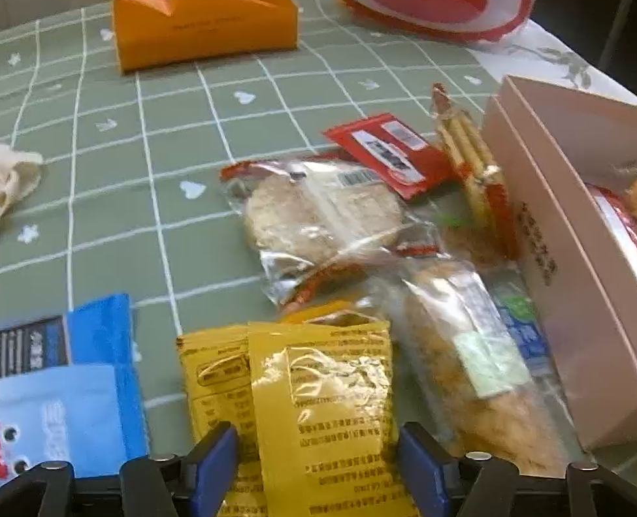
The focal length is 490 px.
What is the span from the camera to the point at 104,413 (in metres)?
0.171

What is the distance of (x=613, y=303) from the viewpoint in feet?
0.557

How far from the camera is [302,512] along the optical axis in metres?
0.132

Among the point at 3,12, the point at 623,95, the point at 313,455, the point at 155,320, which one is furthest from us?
the point at 3,12

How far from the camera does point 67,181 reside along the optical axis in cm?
27.8

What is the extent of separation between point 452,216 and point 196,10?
0.263 metres

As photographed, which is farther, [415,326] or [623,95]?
[623,95]

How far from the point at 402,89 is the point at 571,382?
263mm

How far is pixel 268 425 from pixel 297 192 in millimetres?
138

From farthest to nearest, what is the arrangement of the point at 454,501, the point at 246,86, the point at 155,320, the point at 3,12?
1. the point at 3,12
2. the point at 246,86
3. the point at 155,320
4. the point at 454,501

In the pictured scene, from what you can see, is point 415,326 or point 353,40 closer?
point 415,326

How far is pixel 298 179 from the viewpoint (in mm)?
256

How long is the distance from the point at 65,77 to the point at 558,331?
426 millimetres

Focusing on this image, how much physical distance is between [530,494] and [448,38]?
1.539ft

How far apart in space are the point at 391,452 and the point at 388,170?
0.179 metres

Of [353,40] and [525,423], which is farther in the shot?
[353,40]

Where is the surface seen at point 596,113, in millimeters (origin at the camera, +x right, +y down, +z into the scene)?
(181, -100, 276)

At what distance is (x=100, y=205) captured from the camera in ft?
0.862

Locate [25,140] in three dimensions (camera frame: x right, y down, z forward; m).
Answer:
(-0.214, -0.094, 0.309)

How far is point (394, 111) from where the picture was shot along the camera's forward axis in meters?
0.348

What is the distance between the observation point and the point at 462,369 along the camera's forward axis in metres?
0.168

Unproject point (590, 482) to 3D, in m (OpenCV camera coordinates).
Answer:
(0.054, 0.042, 0.078)

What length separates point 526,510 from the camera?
0.083 m
